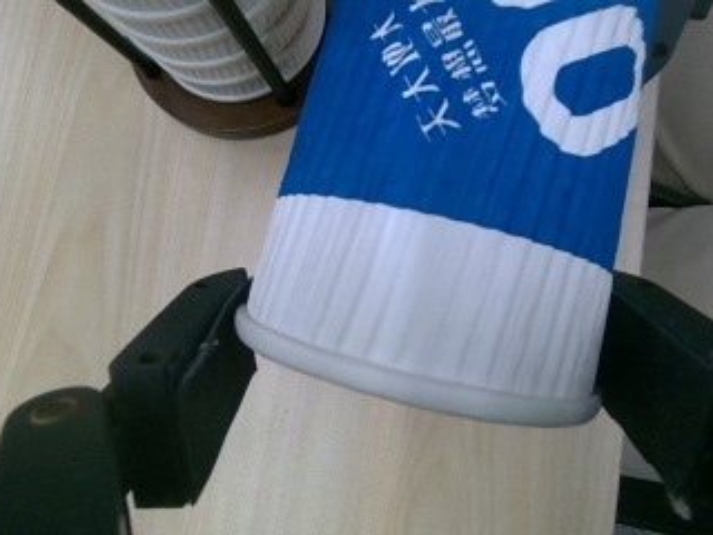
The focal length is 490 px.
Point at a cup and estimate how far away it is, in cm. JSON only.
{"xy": [433, 284], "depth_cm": 6.7}
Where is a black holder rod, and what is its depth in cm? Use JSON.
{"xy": [114, 43], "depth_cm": 18.8}
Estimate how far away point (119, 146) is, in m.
0.225
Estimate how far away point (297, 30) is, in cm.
18.7
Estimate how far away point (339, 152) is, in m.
0.072
